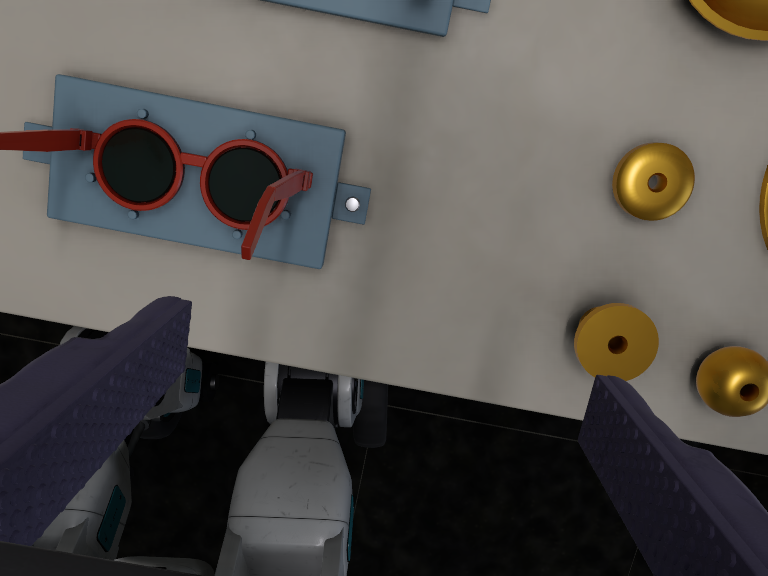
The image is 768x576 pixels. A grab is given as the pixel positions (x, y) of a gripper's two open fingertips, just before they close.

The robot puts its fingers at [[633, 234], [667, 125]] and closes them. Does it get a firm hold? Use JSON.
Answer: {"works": true}

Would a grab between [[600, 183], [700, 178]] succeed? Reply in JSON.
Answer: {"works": true}

